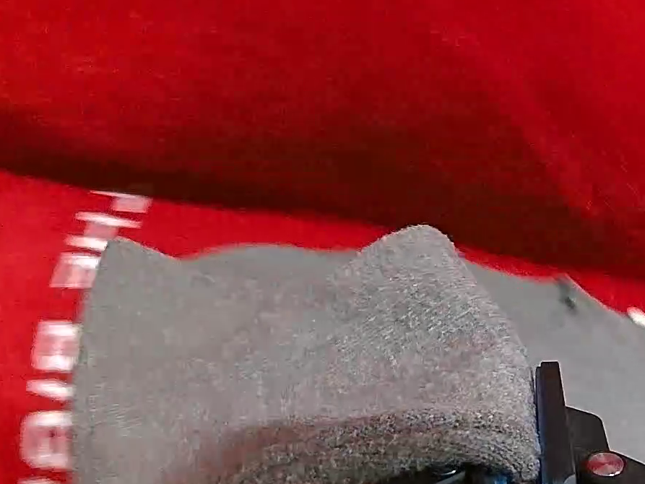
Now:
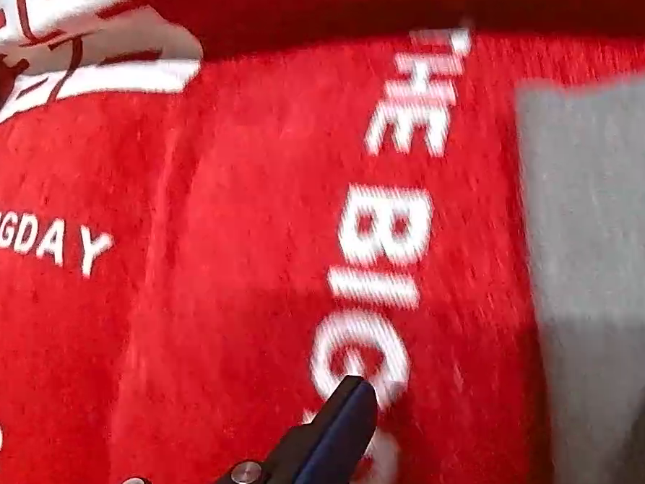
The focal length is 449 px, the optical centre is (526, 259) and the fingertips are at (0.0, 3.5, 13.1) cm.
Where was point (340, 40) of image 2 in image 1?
[51, 181]
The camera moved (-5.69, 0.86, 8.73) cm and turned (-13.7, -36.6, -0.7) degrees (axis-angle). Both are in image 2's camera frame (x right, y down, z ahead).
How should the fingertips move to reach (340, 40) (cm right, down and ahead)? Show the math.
In image 1: (51, 181)
Lens distortion: too large to triangulate
Depth by eye ≈ 23.5 cm
Right of the camera ≈ -11.4 cm
Down from the camera ≈ -13.5 cm
Offset = (right, down, depth) − fingertips = (-11.4, -13.5, 23.5) − (0.0, 3.5, 13.1) = (-11.4, -17.0, 10.4) cm
Between the fingers? no
